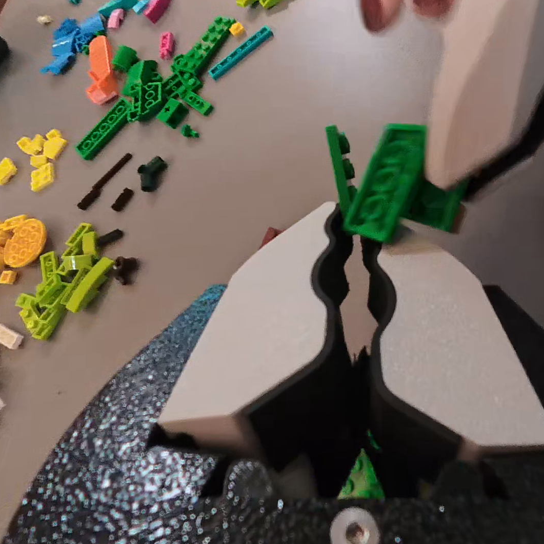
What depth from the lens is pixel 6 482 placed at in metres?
0.243

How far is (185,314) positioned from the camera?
3.65 inches

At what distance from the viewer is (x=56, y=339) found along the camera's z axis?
26.1 cm

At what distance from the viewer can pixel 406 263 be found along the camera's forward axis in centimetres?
9.7

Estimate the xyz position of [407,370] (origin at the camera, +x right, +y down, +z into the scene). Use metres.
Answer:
(0.025, 0.018, 0.072)

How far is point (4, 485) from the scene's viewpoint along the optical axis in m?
0.243

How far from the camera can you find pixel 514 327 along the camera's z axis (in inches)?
3.01

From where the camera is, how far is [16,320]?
0.929 feet

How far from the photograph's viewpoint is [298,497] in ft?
0.535

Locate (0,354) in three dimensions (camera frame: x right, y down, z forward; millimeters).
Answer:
(-150, 46, 279)

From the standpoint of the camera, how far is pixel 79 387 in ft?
0.792

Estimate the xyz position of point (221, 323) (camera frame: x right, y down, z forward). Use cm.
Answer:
(-0.8, 1.0, 8.8)
